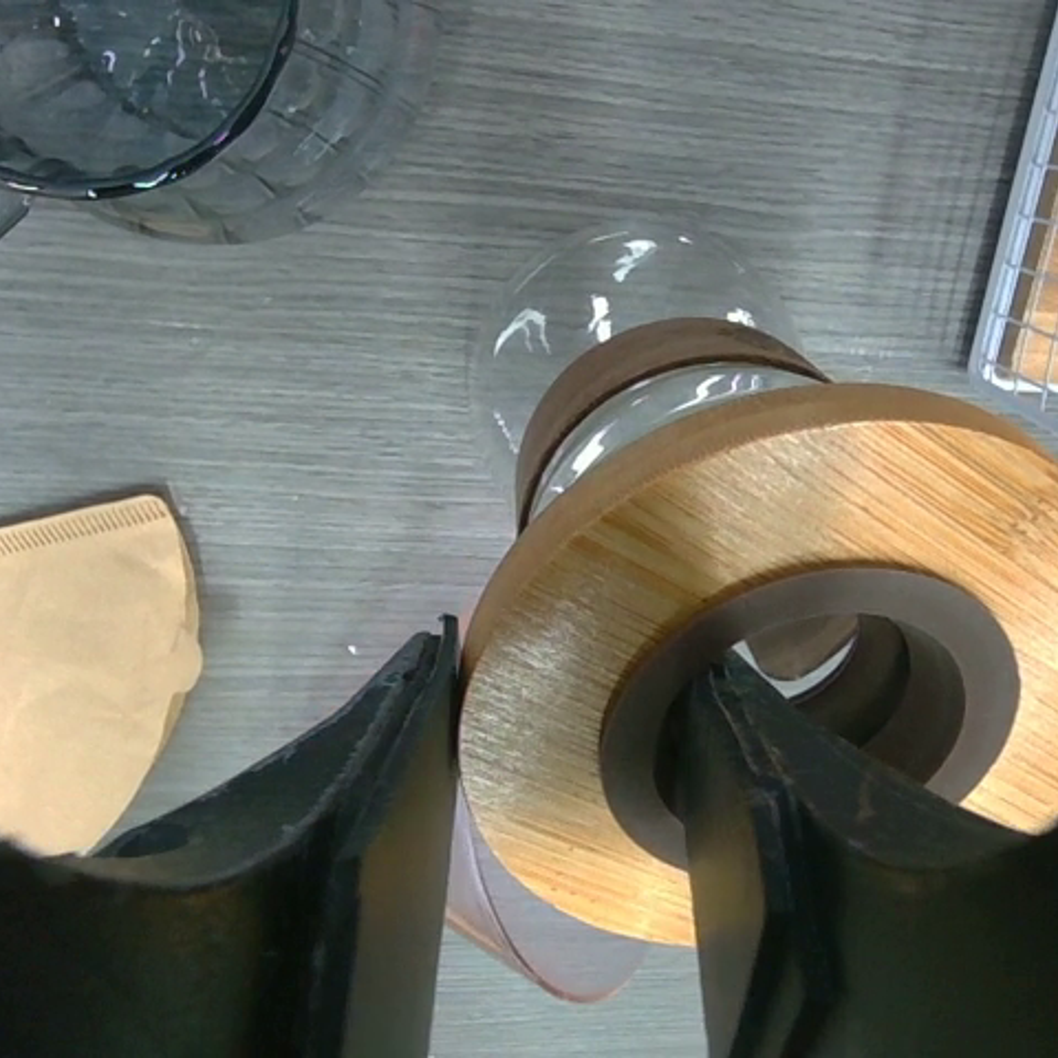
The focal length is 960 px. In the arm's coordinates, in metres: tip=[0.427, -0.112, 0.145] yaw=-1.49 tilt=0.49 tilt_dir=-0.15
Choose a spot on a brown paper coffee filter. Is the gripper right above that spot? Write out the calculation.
Brown paper coffee filter: pixel (1, 644)
Where the gripper would land: (574, 648)
Error right in the image ≈ -0.151 m
Error up in the image ≈ -0.060 m
Image right, in the arm's axes = (cos(yaw), sin(yaw)) = (cos(-1.49), sin(-1.49)) = (0.081, -0.997)
Image up, in the arm's axes = (-sin(yaw), cos(yaw)) = (0.997, 0.081)
Move = error right × image right + error up × image up = -0.151 × (0.081, -0.997) + (-0.060) × (0.997, 0.081) = (-0.072, 0.146) m
New position = tip + move = (0.427, -0.112) + (-0.072, 0.146) = (0.355, 0.034) m
Length of the move = √((-0.072)² + 0.146²) = 0.163 m
Lined up (within 0.02 m)? 0.163 ≥ 0.02, so no
